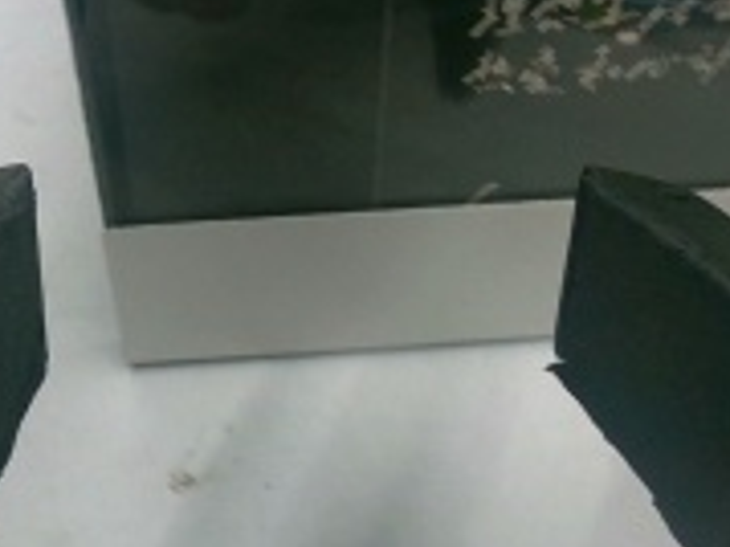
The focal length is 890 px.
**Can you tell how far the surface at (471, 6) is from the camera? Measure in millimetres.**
~105 mm

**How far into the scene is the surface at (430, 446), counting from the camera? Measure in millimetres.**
~140 mm

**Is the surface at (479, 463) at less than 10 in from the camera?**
Yes

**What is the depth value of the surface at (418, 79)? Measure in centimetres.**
~11.1 cm

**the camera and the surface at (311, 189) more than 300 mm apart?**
No

